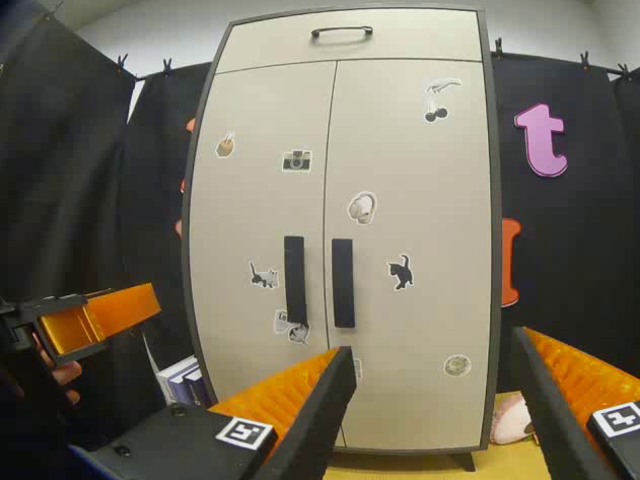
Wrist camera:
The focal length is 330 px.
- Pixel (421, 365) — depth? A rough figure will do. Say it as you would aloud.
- fifty centimetres
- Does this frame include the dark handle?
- yes
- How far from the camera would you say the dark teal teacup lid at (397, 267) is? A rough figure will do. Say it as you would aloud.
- not in frame
